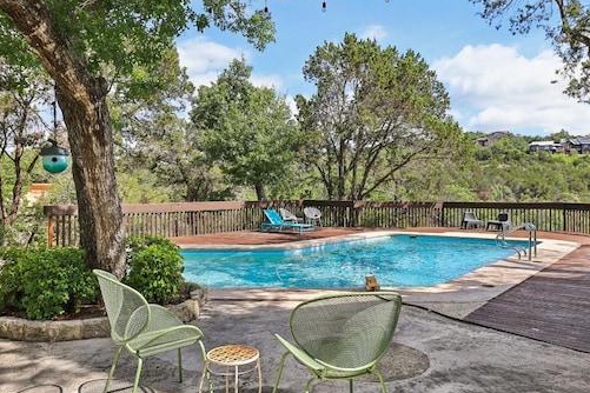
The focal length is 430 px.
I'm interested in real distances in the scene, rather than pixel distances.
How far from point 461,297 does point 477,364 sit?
1.88 metres

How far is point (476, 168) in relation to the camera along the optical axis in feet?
49.6

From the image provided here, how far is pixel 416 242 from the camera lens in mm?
11026

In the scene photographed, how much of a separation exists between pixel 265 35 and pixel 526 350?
6666mm

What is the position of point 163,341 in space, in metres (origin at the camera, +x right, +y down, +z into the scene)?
(-0.72, 0.80, 2.44)

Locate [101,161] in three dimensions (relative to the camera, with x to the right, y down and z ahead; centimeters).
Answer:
(-166, -30, 384)

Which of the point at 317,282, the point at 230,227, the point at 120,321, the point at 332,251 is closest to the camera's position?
the point at 120,321

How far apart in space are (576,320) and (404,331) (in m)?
1.66

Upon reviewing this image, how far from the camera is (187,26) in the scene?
5.28m

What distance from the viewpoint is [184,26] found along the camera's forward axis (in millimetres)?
5145

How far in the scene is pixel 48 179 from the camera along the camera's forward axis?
12.7 m

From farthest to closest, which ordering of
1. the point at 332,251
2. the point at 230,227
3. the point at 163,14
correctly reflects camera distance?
1. the point at 230,227
2. the point at 332,251
3. the point at 163,14

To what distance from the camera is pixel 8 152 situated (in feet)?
31.6

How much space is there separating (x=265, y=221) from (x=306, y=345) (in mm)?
10554

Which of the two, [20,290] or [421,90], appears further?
[421,90]

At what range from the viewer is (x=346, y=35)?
44.2 ft

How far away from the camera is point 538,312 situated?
4139 mm

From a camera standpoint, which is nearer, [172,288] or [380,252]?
[172,288]

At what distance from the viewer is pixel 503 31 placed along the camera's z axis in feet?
25.6

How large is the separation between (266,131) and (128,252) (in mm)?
10604

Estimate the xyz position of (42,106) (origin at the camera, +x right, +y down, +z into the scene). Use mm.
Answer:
(-5245, -1888, 9310)

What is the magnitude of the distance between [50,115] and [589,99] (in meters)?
11.5
